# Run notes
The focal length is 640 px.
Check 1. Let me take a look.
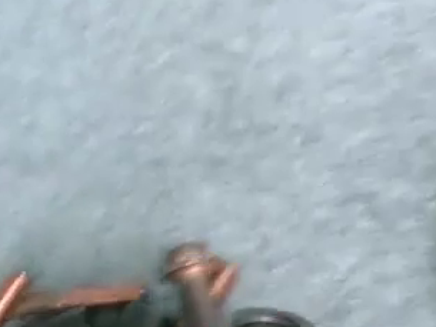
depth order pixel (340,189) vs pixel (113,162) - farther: Pixel (113,162)
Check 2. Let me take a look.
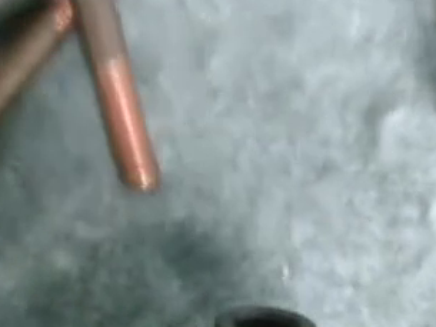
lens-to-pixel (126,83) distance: 16.3 centimeters
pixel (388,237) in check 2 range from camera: 15.7 centimeters
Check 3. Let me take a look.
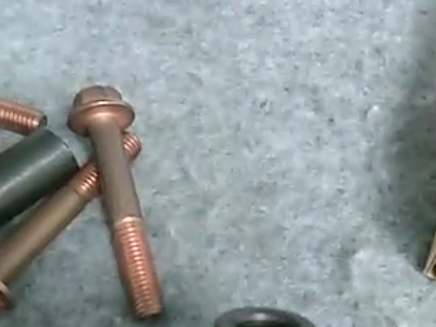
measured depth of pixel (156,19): 25.7 centimeters
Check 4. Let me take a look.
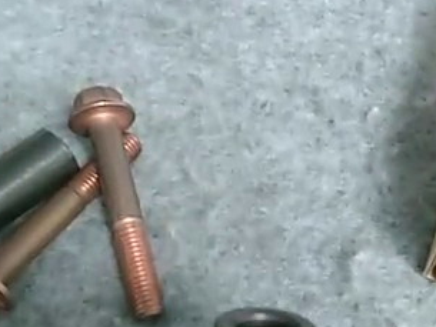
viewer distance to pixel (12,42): 25.0 centimeters
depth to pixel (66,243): 20.1 centimeters
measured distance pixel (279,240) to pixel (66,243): 6.5 centimeters
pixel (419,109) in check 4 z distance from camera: 23.0 centimeters
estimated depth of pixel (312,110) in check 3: 23.0 centimeters
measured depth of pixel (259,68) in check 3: 24.2 centimeters
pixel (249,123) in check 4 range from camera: 22.7 centimeters
